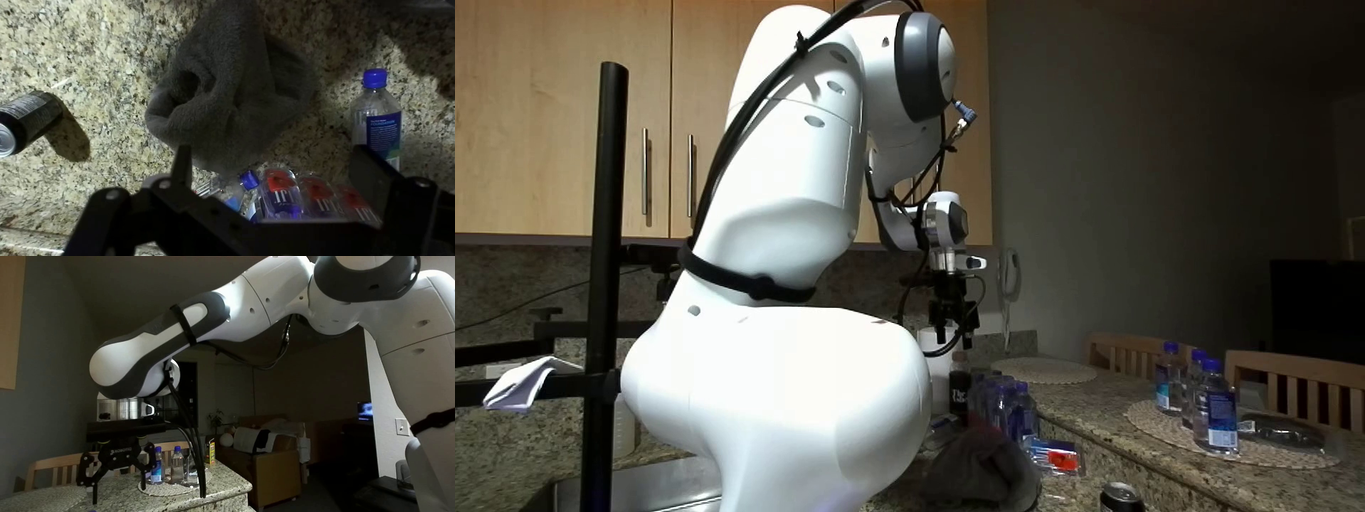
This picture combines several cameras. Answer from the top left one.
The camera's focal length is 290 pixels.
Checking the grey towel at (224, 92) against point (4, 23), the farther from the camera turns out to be point (4, 23).
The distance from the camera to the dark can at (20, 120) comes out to 15.1 in.
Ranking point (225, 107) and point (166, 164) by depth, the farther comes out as point (166, 164).
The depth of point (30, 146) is 20.1 in.
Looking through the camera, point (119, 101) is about 18.9 in away.
